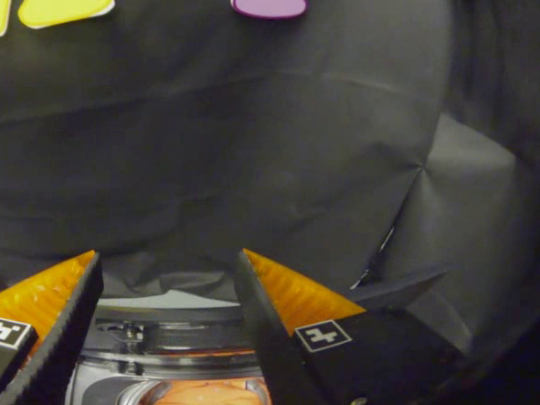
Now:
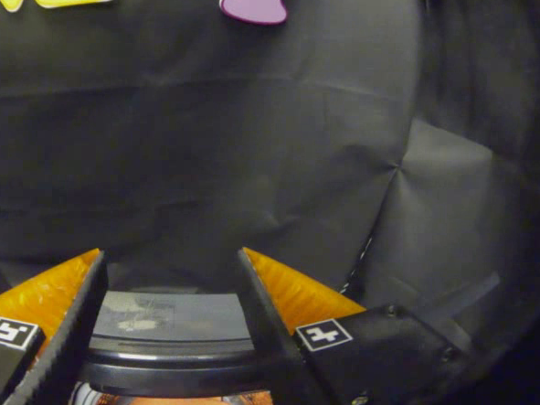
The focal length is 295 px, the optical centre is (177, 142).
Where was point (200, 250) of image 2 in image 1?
[227, 244]
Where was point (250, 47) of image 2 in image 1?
[267, 43]
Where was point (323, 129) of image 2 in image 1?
[348, 127]
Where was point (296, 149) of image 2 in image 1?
[320, 147]
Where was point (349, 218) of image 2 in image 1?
[372, 213]
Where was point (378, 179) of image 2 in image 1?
[402, 177]
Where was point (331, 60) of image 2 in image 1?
[355, 55]
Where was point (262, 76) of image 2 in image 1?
[282, 74]
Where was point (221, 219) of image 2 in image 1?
[246, 216]
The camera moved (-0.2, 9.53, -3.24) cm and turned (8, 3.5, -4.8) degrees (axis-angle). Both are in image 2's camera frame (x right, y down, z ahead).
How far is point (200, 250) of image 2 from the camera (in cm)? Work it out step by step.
Match in image 1: (227, 244)
Lens distortion: too large to triangulate
Depth ≈ 70.8 cm
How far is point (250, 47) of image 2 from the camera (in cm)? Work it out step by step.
Match in image 1: (267, 43)
Lens distortion: too large to triangulate
Depth ≈ 53.8 cm
